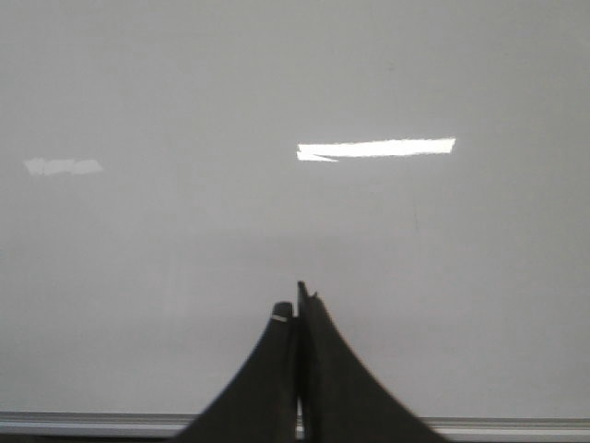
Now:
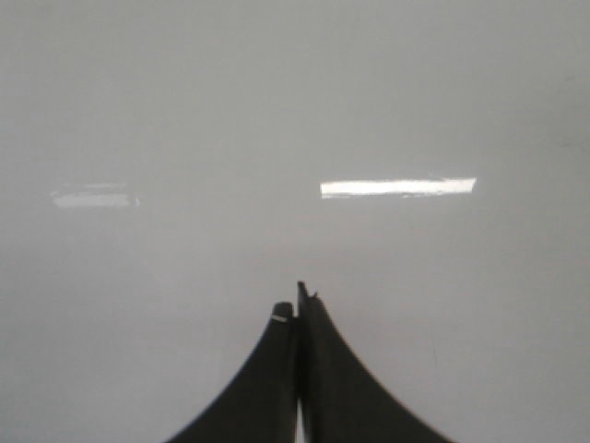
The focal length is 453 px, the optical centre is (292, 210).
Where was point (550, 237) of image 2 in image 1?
[547, 72]
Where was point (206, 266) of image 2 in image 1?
[144, 127]
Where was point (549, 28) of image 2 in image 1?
out of view
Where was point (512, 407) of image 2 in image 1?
[500, 274]
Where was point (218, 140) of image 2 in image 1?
out of view
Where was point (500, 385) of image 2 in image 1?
[487, 249]
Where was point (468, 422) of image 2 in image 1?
[451, 294]
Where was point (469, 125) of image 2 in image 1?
out of view
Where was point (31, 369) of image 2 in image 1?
out of view
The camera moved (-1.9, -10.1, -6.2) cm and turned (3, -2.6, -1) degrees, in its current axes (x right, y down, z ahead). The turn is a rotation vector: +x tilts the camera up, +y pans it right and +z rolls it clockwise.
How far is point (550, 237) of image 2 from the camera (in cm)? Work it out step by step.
Match in image 1: (547, 72)
Lens distortion: small
Without the rotation = (547, 72) rotated by (-3, 2.6, 1) degrees = (573, 99)
Disparity in y = 99 - 237 = -138 px
Pixels from centre = 99 - 210 = -111 px
Depth = (focal length · move down - pixels from centre · move ahead) / disparity = (453 · (-10.1) - (-111) · (-6.2)) / (-138) = (-4575.3 - 688.2) / (-138) = -5263.5 / (-138) = 38.1 cm
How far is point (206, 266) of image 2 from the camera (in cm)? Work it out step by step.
Match in image 1: (144, 127)
Lens distortion: small
Without the rotation = (144, 127) rotated by (-3, 2.6, 1) degrees = (169, 150)
Disparity in y = 150 - 266 = -116 px
Pixels from centre = 150 - 210 = -60 px
Depth = (focal length · move down - pixels from centre · move ahead) / disparity = (453 · (-10.1) - (-60) · (-6.2)) / (-116) = (-4575.3 - 372) / (-116) = -4947.3 / (-116) = 42.6 cm
